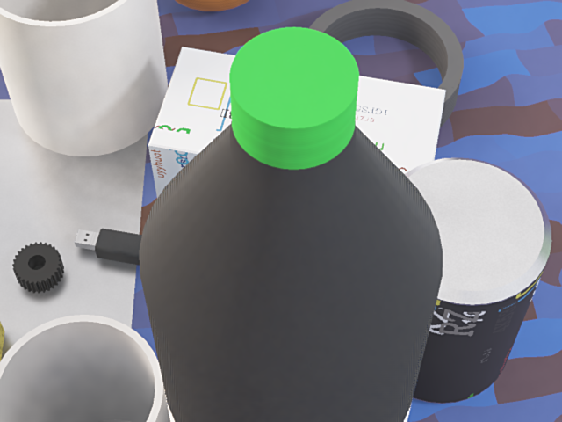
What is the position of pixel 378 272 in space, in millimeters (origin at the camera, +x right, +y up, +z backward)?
(26, -16, -289)

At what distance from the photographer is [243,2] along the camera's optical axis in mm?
665

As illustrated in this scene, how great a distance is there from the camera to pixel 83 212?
0.605 metres

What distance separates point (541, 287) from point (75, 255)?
0.246 m

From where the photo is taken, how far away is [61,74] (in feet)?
1.854

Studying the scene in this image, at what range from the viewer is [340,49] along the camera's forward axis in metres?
0.260

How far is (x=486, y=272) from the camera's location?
0.459 m

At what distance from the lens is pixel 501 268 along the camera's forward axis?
0.460 m

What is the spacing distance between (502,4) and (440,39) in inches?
2.77

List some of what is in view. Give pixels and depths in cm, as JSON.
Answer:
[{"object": "plug", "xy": [111, 244], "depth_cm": 58.0}, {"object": "can", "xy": [479, 272], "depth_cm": 45.8}]

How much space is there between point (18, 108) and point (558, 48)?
0.321 m

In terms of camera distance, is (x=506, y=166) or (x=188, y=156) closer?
(x=188, y=156)

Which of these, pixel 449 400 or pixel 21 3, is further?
pixel 21 3

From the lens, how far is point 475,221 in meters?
0.472

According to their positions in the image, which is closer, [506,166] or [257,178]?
[257,178]

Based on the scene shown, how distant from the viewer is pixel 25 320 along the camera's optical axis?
1.867 feet

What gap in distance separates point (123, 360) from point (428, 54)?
0.960 feet

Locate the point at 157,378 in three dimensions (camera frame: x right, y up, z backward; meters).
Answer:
(-0.048, -0.066, -0.436)
